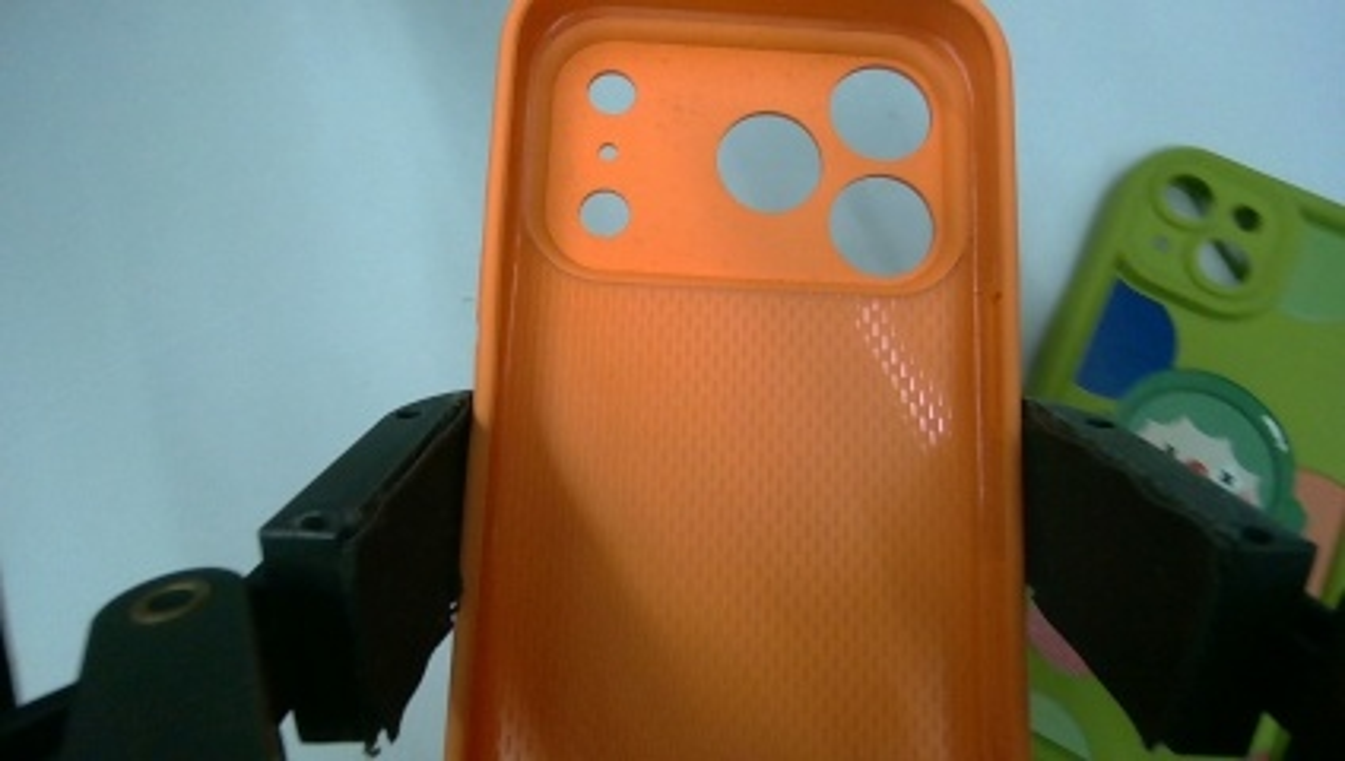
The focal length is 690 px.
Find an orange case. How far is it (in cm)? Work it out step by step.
Position in the image: (743, 556)
Edge pixels: (477, 380), (1016, 380)
Span in the image = 1016 - 477 = 539 px
Physical span ≈ 6.7 cm
Distance = focal length · physical span / span in the image = 690 · 6.7 / 539 = 8.6 cm
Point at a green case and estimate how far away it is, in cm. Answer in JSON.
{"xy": [1194, 347], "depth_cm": 15.8}
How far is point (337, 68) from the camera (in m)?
0.196
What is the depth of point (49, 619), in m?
0.161
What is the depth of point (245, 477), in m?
0.167
